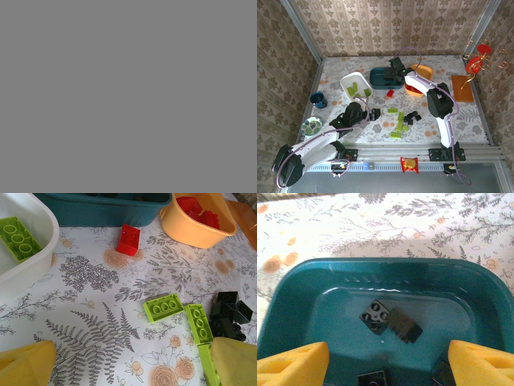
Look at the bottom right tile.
For the fingers to line up with the dark teal tray at x=377, y=263, the hand should shift 0.9 cm to the left.
In gripper coordinates, the vertical delta from the gripper's pointing axis to the dark teal tray at x=377, y=263 is 2.7 cm up.
For the fingertips to be even with the dark teal tray at x=377, y=263, the arm must advance 9.1 cm.
